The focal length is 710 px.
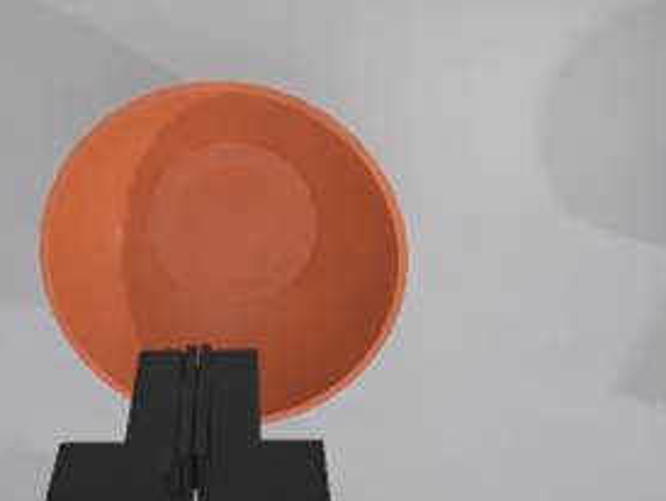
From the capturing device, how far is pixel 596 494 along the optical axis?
1.060 ft

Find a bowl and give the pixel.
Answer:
[224, 241]

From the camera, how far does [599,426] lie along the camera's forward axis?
1.021 ft

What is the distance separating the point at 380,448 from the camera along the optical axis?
310mm

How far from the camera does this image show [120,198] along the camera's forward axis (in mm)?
249

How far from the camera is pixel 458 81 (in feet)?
0.844

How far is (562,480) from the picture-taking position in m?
0.320
